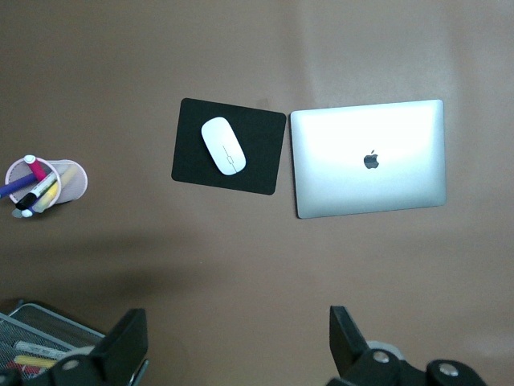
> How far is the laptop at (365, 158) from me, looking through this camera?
Around 0.61 m
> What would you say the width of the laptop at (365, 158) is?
Around 0.21 m
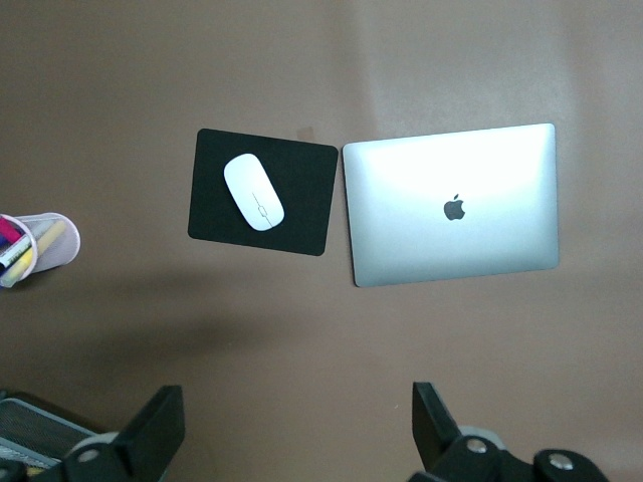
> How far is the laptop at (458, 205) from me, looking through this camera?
Around 0.56 m
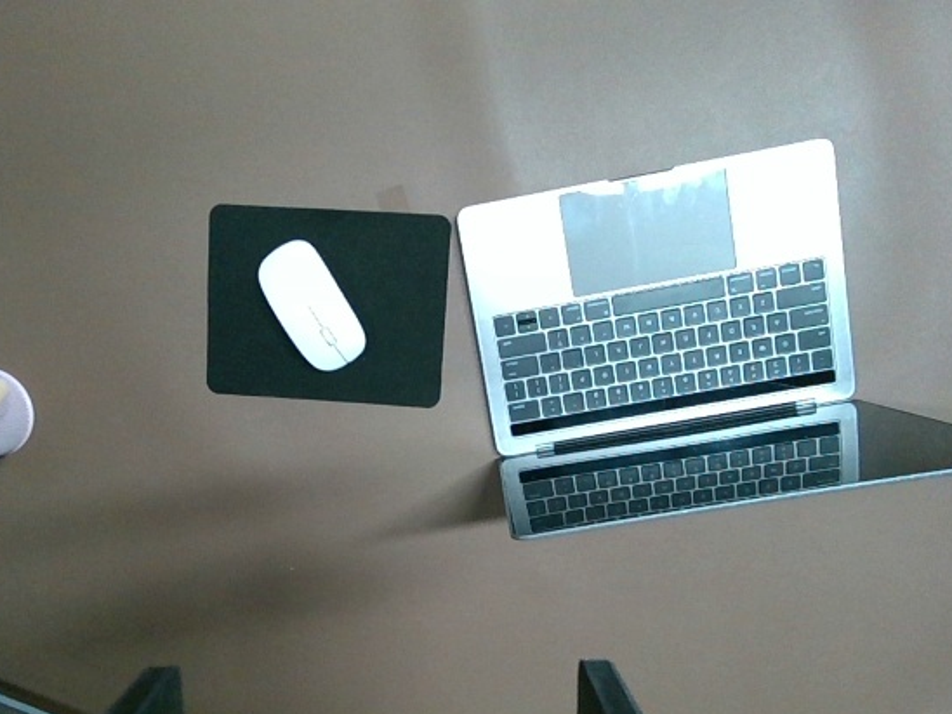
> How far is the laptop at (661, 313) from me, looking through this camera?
Around 0.55 m
